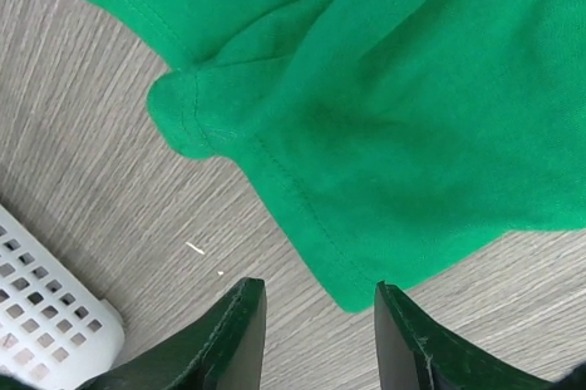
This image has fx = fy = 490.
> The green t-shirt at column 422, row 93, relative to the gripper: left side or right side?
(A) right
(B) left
A
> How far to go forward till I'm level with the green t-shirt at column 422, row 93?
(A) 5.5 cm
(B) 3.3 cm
A
